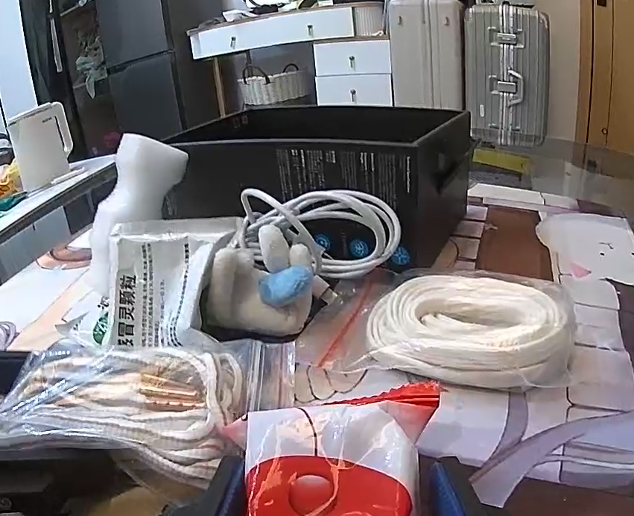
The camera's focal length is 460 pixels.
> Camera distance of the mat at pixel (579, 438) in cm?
Its depth is about 13.3 cm.
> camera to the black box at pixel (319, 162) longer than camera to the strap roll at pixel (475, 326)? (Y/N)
Y
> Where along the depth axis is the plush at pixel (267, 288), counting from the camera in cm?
19.0 cm or so.
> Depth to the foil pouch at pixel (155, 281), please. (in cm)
The foil pouch at pixel (155, 281) sits about 19.5 cm away.
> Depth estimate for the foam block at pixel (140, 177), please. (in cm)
The foam block at pixel (140, 177) sits about 23.3 cm away.
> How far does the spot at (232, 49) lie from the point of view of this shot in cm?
Depth: 206.4 cm.
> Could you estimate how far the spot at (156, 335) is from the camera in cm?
Roughly 18.1 cm.
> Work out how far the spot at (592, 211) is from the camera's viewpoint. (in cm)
That's 31.9 cm.
